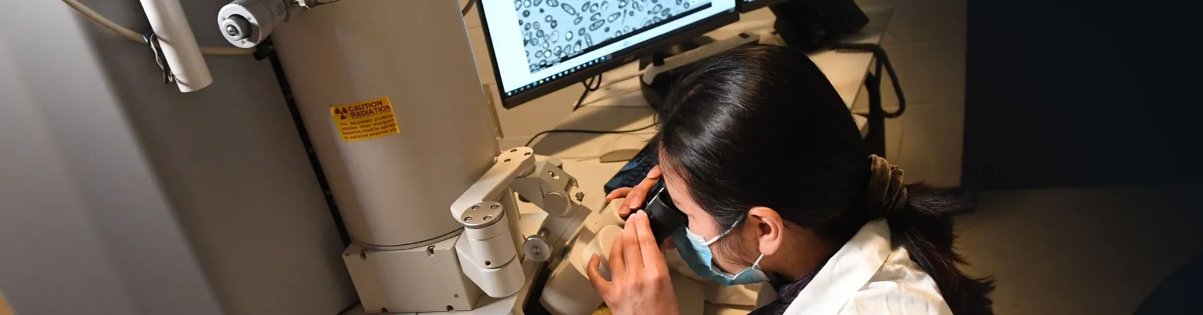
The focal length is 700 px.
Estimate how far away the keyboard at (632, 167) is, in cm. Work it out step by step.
Endpoints: (606, 193), (657, 145)
Real size ~ 10.6 cm
Apparent size = sqrt((657 - 606)**2 + (193 - 145)**2) = 70 px
Distance = focal length * real size / apparent size = 700 * 10.6 / 70 = 106.0 cm
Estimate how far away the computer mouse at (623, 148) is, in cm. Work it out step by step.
Endpoints: (599, 161), (648, 138)
Real size ~ 9.5 cm
Apparent size = sqrt((648 - 599)**2 + (161 - 138)**2) = 54 px
Distance = focal length * real size / apparent size = 700 * 9.5 / 54 = 123.1 cm
